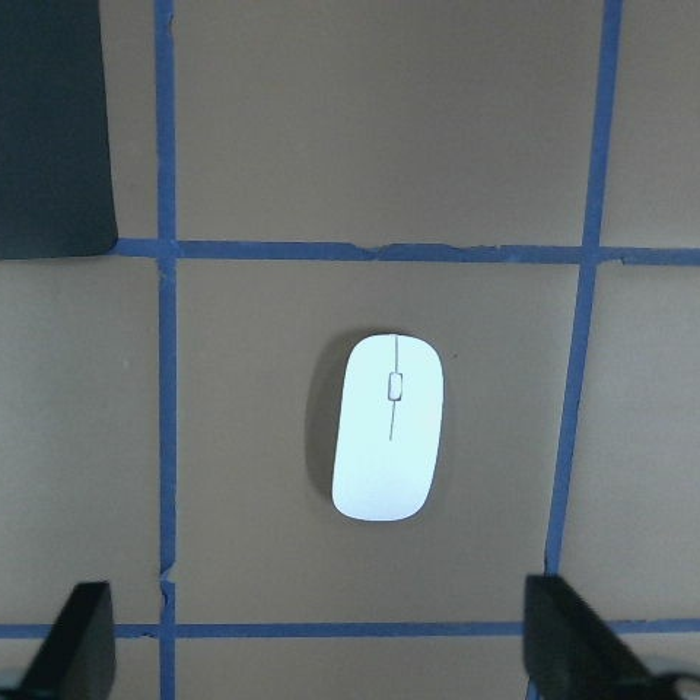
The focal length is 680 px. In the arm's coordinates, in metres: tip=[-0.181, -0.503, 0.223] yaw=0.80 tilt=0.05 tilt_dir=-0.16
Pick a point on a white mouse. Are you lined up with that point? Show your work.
White mouse: at (393, 390)
Where the gripper would land: (272, 385)
Gap right in the picture ≈ 0.066 m
Gap up in the picture ≈ -0.001 m
Picture right, in the arm's axes = (cos(yaw), sin(yaw)) = (cos(0.80), sin(0.80)) = (0.697, 0.717)
Picture up, in the arm's axes = (-sin(yaw), cos(yaw)) = (-0.717, 0.697)
Move = gap right · picture right + gap up · picture up = 0.066 · (0.697, 0.717) + (-0.001) · (-0.717, 0.697) = (0.047, 0.047) m
New position = tip + move = (-0.181, -0.503) + (0.047, 0.047) = (-0.134, -0.456) m
Length of the move = √(0.047² + 0.047²) = 0.066 m
Lined up (within 0.02 m)? 0.066 ≥ 0.02, so no
